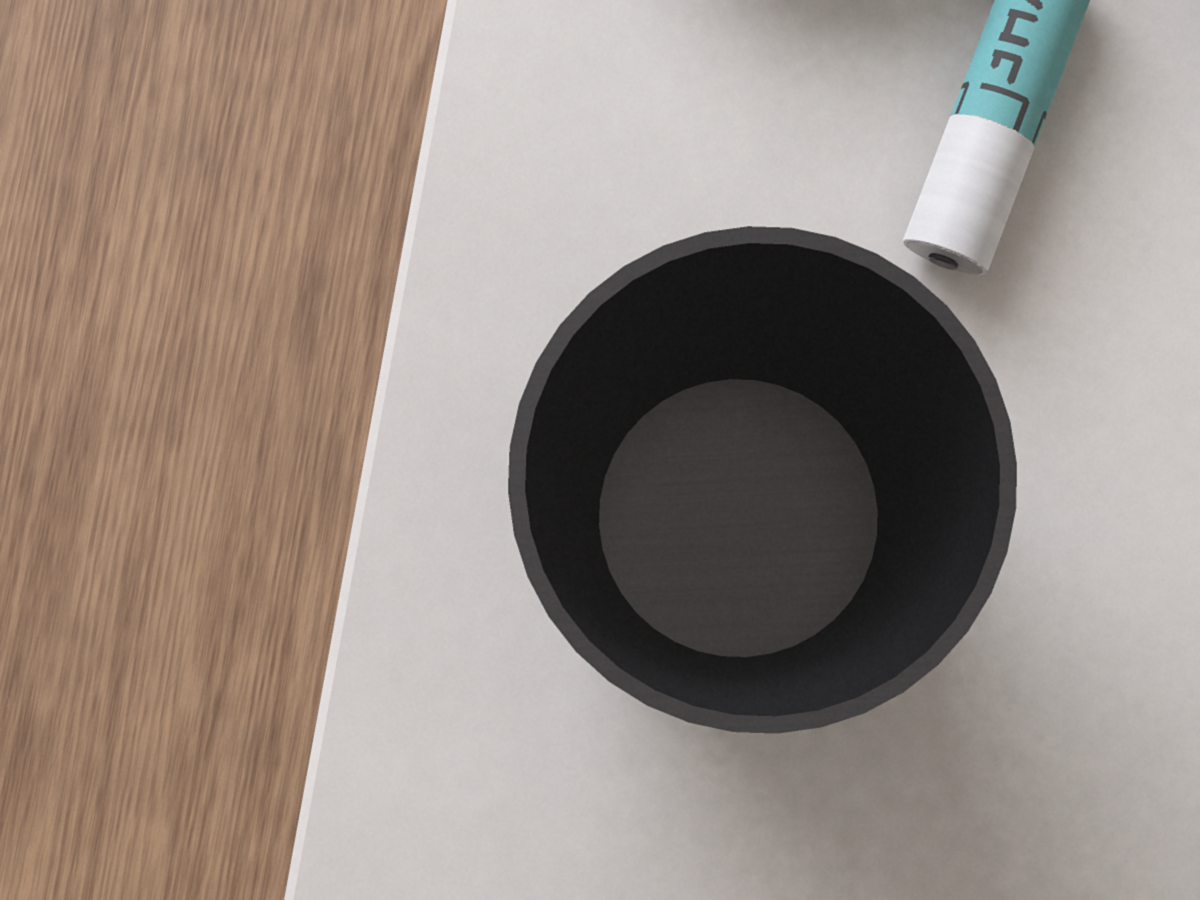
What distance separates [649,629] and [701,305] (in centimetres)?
7.5

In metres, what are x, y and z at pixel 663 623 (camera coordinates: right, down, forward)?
(0.013, 0.035, 0.628)

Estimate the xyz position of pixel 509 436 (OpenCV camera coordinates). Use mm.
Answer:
(-19, -3, 636)

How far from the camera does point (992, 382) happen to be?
1.791ft

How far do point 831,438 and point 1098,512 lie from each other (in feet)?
0.187

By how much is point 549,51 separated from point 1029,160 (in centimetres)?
10.1

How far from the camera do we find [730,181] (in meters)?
0.641

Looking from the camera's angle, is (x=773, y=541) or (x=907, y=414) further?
(x=773, y=541)

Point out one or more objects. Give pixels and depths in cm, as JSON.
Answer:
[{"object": "cup", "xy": [762, 479], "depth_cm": 63.1}]

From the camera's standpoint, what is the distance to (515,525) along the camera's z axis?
21.37 inches

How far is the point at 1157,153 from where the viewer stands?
0.643 meters

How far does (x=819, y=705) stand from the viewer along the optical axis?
54.5 cm

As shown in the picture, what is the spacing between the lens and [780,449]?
24.87 inches

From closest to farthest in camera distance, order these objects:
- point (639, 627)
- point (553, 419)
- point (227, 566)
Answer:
point (553, 419) → point (639, 627) → point (227, 566)

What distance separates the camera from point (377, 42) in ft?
5.111

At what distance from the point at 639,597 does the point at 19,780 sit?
3.106 feet

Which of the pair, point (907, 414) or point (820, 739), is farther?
point (820, 739)

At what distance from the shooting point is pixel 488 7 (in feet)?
2.116
